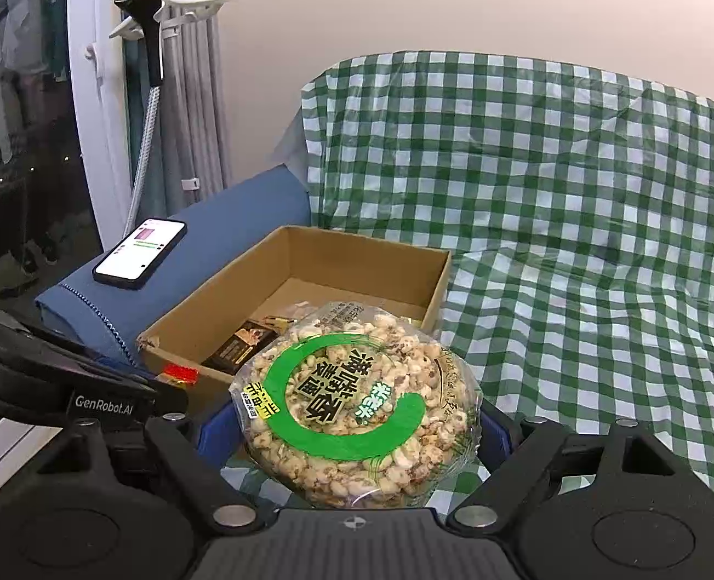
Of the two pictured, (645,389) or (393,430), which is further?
(645,389)

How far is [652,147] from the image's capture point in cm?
61.6

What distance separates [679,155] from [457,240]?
51.9 cm

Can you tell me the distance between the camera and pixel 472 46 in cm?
80.7

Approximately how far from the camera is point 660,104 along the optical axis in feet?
1.948

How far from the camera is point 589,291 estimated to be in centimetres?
69.5

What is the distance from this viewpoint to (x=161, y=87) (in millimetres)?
817

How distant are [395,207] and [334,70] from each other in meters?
0.342

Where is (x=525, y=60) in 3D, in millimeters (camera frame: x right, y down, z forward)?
(340, -467, 686)

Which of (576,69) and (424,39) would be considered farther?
(424,39)

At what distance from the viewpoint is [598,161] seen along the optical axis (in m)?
0.664

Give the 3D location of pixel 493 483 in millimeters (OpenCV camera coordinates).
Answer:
(25, 35, 65)

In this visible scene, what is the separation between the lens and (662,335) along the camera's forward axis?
0.573 meters

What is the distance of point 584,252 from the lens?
2.305 ft

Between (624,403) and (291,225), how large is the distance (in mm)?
620

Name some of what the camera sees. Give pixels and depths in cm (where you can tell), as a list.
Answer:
- green ring label (354, 406)
- garment steamer (146, 33): 70.7 cm

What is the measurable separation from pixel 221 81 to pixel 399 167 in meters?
0.702

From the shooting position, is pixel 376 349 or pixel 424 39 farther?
pixel 424 39
